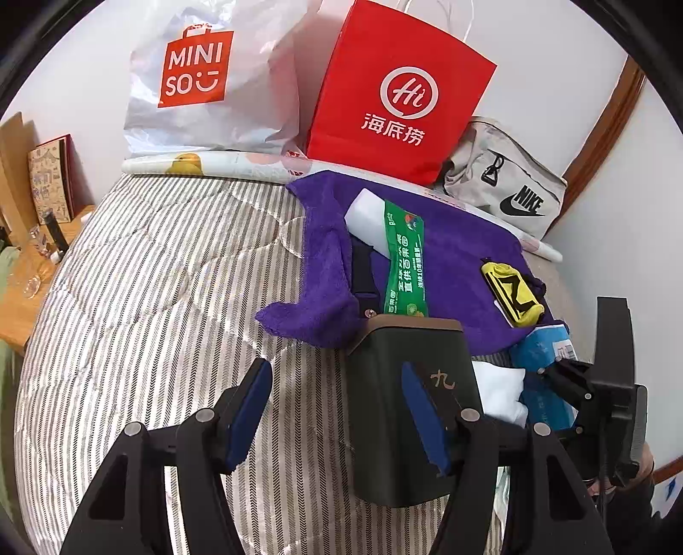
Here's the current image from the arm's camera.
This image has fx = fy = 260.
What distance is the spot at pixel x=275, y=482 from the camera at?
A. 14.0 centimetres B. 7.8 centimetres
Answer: A. 14.0 centimetres
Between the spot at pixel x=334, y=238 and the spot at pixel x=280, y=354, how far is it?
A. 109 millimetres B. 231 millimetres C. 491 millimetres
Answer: A. 109 millimetres
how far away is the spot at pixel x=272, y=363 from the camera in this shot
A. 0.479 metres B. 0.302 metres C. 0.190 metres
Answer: C. 0.190 metres
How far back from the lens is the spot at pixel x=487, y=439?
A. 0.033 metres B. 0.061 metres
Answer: B. 0.061 metres
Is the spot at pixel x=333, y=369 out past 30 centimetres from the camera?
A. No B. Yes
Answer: A. No
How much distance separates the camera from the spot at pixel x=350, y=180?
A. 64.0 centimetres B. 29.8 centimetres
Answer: B. 29.8 centimetres
